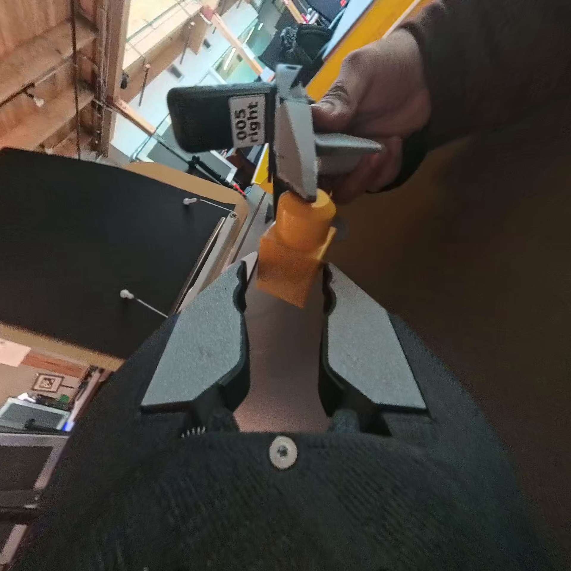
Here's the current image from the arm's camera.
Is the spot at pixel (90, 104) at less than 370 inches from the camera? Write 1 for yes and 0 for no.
1

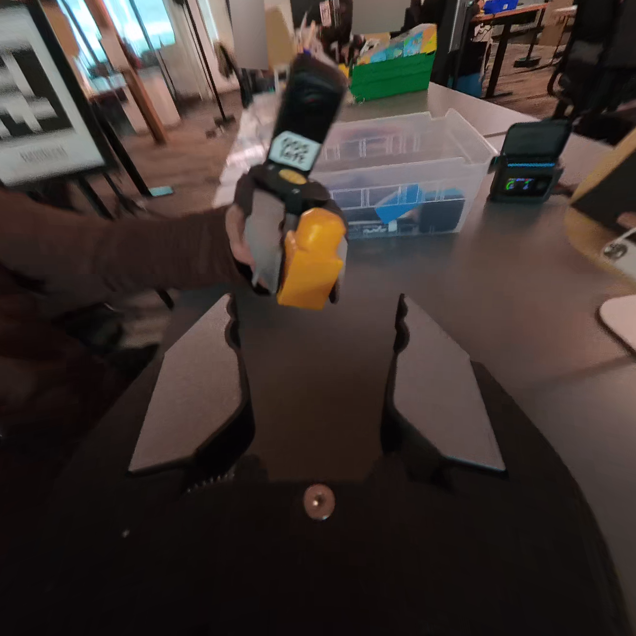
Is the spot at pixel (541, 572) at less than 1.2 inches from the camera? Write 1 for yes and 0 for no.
0

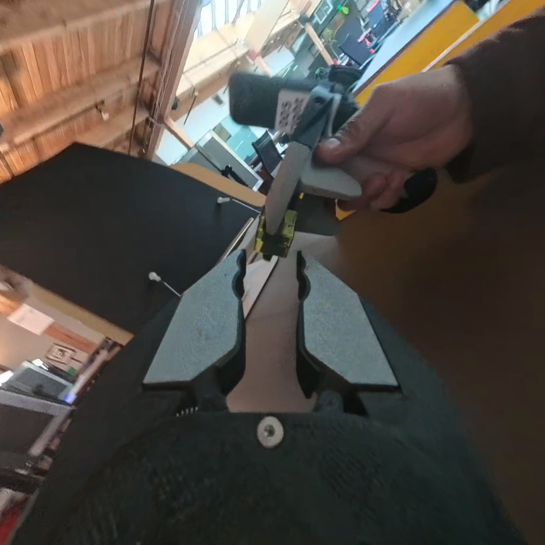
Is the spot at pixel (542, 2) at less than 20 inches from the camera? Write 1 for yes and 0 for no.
1

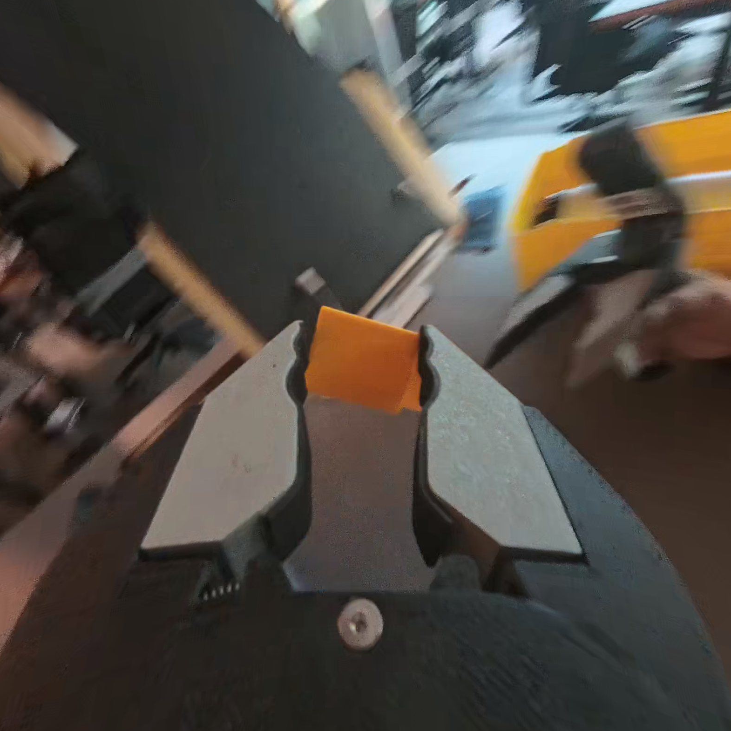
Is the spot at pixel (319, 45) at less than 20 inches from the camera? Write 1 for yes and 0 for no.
0

